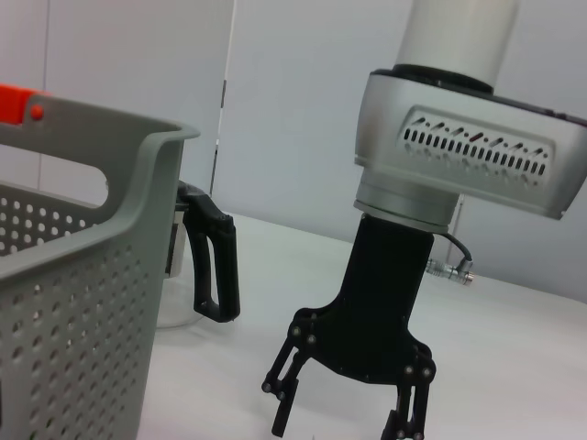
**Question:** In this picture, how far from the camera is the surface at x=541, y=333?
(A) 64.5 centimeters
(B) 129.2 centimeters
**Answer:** (A) 64.5 centimeters

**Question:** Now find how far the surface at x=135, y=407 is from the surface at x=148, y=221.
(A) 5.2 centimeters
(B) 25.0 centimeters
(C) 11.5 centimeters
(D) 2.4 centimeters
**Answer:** (C) 11.5 centimeters

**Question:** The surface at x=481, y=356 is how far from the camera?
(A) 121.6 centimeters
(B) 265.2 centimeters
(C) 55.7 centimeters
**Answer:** (C) 55.7 centimeters

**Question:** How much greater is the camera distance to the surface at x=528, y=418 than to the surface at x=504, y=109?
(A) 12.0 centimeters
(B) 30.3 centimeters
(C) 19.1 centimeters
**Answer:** (C) 19.1 centimeters

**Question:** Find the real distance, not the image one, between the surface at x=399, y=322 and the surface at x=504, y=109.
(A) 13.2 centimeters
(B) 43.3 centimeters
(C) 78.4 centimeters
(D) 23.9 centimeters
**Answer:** (A) 13.2 centimeters

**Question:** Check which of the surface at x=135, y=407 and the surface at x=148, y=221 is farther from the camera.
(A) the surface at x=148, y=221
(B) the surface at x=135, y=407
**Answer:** (B) the surface at x=135, y=407

